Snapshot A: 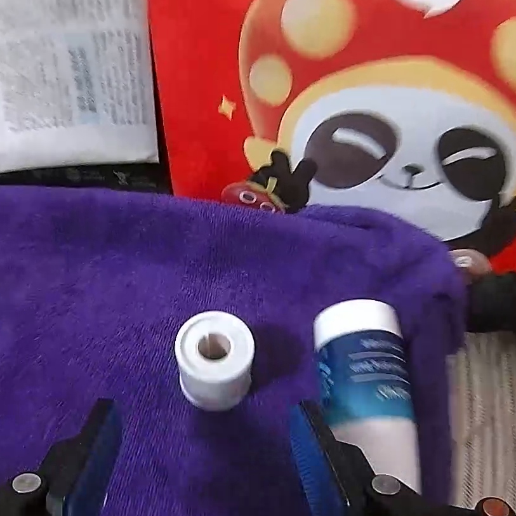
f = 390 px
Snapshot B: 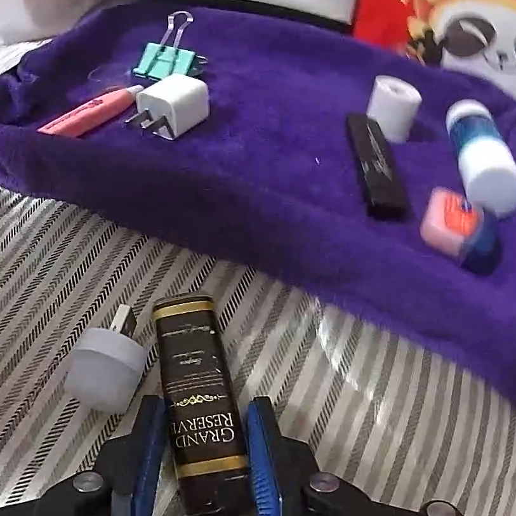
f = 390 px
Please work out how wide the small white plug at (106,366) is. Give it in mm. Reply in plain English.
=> The small white plug at (106,366) is roughly 23 millimetres across.
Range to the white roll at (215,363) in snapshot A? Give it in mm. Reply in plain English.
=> The distance between the lens and the white roll at (215,363) in snapshot A is 138 millimetres.
